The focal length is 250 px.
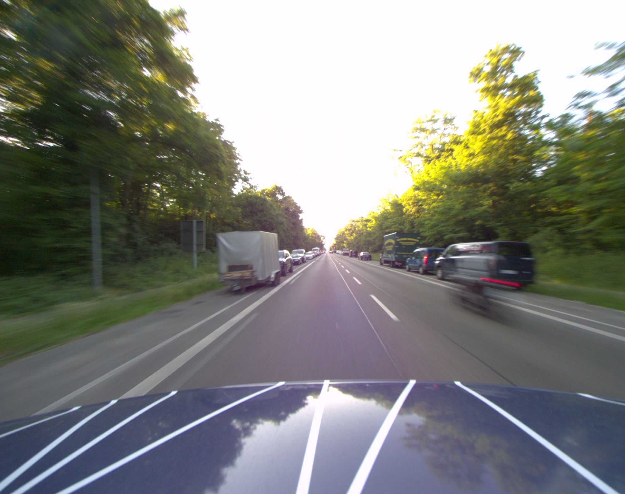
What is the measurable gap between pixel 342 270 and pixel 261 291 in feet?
33.8

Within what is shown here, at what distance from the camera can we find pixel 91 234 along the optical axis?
11620 millimetres

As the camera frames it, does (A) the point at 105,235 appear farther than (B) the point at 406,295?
Yes

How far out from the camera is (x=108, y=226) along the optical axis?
39.6 ft

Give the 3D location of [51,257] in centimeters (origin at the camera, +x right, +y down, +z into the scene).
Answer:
(-1037, 43, 1083)

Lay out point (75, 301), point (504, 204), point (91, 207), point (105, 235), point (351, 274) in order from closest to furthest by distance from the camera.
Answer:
1. point (75, 301)
2. point (91, 207)
3. point (105, 235)
4. point (351, 274)
5. point (504, 204)

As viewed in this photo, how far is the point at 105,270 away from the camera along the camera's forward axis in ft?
46.9

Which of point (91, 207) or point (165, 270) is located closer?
point (91, 207)

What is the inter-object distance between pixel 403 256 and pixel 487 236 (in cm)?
969

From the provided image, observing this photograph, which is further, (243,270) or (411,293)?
(243,270)

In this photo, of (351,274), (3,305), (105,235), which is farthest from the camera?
(351,274)

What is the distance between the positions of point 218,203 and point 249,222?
339 inches

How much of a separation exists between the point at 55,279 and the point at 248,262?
26.6 feet

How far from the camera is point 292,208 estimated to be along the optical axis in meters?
65.9

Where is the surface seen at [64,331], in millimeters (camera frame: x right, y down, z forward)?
(-5249, 1805, 5711)

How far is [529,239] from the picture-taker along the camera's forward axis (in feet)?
62.4

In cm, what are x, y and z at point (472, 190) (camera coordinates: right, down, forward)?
(1473, -511, 2254)

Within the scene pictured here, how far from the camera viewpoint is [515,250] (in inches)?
359

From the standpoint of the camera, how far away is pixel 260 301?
898 centimetres

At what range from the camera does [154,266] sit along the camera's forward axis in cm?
1644

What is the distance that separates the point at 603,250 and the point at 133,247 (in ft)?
110

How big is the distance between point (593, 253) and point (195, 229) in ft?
84.9

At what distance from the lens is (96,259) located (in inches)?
433
